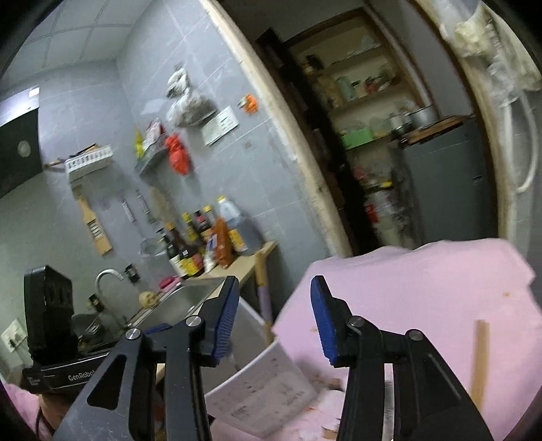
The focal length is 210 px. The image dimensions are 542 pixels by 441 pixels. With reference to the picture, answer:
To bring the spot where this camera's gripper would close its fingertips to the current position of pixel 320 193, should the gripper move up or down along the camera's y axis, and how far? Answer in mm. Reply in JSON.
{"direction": "up", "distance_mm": 153}

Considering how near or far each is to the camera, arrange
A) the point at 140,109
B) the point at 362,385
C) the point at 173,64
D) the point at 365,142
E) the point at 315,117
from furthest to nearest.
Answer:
the point at 365,142 > the point at 315,117 > the point at 140,109 > the point at 173,64 > the point at 362,385

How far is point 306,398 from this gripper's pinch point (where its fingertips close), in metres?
0.184

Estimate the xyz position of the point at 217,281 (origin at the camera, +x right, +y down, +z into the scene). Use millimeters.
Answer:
(-196, 185, 707)

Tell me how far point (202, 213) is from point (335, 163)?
2.994 feet

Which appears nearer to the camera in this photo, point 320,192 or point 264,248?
point 320,192

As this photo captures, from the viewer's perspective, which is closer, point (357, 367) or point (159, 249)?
point (357, 367)

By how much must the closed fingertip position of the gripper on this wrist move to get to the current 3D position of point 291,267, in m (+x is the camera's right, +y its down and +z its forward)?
(0.077, 0.121, 0.722)

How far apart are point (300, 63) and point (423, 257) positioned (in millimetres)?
1960

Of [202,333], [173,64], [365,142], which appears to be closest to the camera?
[202,333]

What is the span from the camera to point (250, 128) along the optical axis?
661 millimetres

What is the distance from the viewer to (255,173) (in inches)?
28.84

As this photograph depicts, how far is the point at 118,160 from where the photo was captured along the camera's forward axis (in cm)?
82.2

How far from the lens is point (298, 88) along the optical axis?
122.6 centimetres

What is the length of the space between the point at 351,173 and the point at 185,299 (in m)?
1.217

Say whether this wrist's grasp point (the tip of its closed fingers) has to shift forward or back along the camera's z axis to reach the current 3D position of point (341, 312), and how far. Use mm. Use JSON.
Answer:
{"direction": "back", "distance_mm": 44}

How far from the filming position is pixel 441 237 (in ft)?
2.651

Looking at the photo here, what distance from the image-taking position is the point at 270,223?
0.804m

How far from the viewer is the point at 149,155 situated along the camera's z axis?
797 mm

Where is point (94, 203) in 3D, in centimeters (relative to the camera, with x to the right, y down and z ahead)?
(-82.1, -11.9, 69.3)

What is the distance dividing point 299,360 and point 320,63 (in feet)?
6.626

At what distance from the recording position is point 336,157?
1.298 meters

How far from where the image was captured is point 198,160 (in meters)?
0.823

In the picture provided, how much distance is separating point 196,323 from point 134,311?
37.73 inches

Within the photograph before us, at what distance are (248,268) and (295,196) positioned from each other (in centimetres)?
29.4

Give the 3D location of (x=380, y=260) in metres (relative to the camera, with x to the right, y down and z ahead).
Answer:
(0.225, 0.065, 0.392)
